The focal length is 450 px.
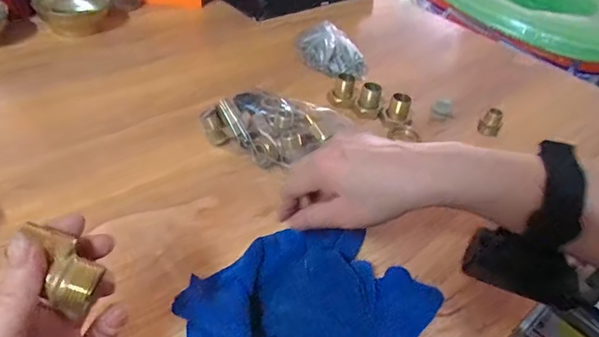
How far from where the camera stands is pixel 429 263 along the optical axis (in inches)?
15.80

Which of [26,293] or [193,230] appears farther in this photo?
[193,230]

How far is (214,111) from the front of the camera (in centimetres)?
46.2

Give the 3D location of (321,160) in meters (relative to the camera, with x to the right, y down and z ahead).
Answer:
(0.015, -0.006, 0.302)

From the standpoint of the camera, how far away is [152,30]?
28.06 inches

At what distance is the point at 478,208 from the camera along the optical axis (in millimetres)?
283

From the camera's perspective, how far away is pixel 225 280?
0.329 meters

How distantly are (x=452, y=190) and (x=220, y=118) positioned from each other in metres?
0.262

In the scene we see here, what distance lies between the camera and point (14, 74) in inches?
23.35

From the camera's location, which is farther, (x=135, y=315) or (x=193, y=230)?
(x=193, y=230)

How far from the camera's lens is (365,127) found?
555 mm

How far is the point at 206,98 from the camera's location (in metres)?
0.551

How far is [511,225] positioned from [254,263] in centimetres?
18.2

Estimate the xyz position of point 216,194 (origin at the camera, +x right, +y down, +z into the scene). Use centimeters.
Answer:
(-8.0, 2.5, 42.8)

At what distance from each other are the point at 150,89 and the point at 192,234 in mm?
310

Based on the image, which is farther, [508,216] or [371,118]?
[371,118]

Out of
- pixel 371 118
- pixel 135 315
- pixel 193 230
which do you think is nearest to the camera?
pixel 135 315

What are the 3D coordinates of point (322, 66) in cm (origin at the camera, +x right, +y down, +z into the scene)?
(3.3, -14.3, 62.2)

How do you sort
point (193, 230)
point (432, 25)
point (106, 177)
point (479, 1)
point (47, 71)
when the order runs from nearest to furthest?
point (193, 230)
point (106, 177)
point (47, 71)
point (432, 25)
point (479, 1)

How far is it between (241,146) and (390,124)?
0.187m

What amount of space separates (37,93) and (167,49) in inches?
7.86

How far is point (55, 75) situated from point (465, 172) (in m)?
0.575

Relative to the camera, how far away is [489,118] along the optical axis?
545 millimetres
